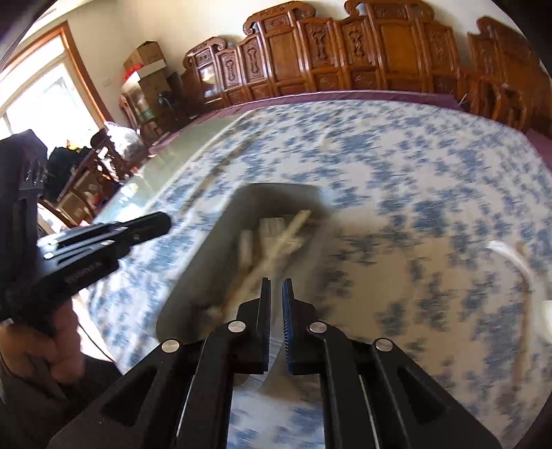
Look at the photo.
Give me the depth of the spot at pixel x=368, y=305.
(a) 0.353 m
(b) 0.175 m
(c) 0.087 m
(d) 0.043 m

(b) 0.175 m

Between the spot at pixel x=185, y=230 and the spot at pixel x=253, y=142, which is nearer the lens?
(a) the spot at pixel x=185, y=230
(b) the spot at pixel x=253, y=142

(a) the spot at pixel x=185, y=230

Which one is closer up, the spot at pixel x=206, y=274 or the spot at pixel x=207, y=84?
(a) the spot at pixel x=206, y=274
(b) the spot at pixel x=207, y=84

(a) the spot at pixel x=206, y=274

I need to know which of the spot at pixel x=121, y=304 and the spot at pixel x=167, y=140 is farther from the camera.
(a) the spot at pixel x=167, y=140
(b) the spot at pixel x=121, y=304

(a) the spot at pixel x=167, y=140

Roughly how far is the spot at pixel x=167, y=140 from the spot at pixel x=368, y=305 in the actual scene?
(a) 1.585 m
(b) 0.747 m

(a) 1.585 m

